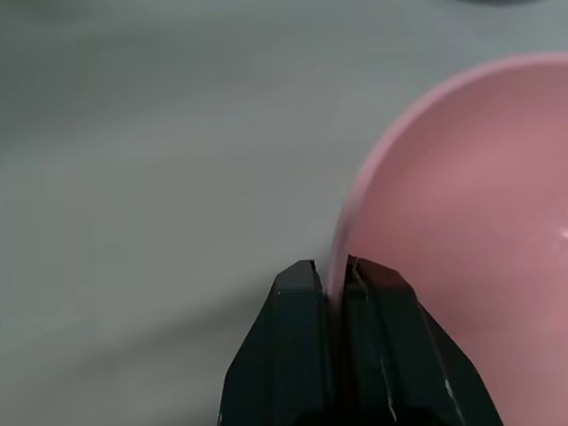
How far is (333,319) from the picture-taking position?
77mm

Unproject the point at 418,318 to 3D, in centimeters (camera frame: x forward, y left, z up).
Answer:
(6.8, -2.1, -1.6)

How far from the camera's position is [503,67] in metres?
0.090

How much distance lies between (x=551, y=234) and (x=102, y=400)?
0.142 metres

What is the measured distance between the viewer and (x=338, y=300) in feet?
0.257

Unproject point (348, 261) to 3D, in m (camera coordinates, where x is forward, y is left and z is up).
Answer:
(0.083, -0.012, -0.009)

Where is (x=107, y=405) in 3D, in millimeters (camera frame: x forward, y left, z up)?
(126, 51, -55)

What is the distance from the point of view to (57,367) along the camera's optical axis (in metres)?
0.132

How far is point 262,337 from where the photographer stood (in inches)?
2.68

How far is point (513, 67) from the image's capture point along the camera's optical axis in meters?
0.092

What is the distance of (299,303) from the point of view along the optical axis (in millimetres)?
71

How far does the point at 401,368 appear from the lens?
0.198 ft

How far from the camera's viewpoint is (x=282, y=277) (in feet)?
0.259
